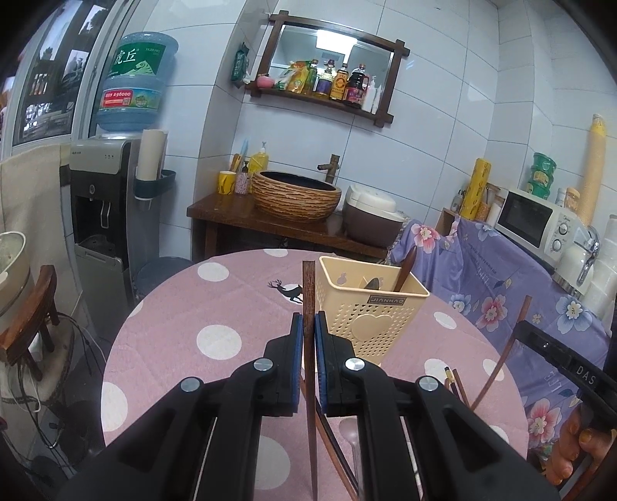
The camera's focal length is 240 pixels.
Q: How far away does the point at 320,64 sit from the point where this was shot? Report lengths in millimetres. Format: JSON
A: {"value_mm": 913}
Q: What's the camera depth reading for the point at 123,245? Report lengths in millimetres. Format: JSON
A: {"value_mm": 651}
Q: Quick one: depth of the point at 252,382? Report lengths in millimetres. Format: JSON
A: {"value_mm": 67}
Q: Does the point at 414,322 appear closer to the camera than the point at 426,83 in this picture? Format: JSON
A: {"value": true}
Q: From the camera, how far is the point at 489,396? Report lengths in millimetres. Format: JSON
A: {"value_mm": 297}
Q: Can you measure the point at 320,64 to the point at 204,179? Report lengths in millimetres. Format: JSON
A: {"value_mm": 829}
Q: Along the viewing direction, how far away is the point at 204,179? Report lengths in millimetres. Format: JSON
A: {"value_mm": 892}
